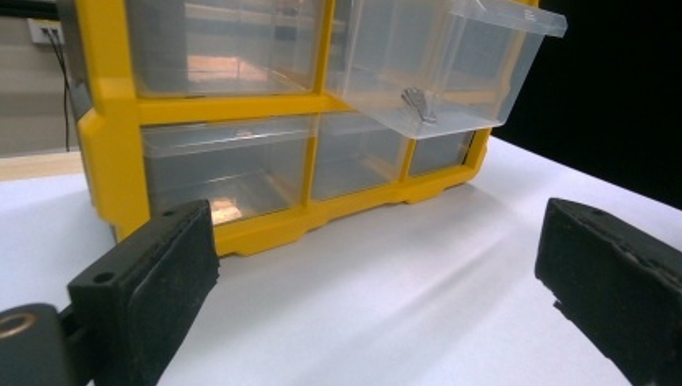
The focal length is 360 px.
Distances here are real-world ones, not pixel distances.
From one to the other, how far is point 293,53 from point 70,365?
215mm

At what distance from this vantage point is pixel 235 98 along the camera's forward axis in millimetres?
219

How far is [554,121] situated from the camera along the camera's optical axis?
1163 mm

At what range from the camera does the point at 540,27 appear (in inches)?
8.40

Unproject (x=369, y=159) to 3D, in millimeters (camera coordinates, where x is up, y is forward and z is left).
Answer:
(31, 334, -26)

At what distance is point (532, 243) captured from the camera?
364mm

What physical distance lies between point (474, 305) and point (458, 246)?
75 mm

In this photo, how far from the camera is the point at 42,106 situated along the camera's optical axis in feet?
3.131

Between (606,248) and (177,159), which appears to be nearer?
(606,248)

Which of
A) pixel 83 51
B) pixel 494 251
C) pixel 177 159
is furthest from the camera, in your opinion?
pixel 494 251

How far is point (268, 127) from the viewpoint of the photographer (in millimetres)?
236

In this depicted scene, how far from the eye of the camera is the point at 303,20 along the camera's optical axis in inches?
8.84

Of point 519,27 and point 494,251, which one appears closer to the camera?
point 519,27

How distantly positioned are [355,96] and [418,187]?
0.175 meters

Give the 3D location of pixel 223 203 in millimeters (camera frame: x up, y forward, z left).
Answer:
(-8, 260, 85)

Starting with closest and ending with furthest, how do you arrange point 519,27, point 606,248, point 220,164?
point 606,248, point 519,27, point 220,164

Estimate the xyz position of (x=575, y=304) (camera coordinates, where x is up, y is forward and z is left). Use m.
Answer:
(-0.025, 0.080, -0.052)

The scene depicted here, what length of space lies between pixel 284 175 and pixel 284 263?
0.068 m

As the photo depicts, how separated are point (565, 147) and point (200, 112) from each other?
4.099ft

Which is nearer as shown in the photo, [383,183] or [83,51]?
[83,51]

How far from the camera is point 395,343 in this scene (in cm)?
22.8

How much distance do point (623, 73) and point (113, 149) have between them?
1270 mm

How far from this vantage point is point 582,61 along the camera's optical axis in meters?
1.076
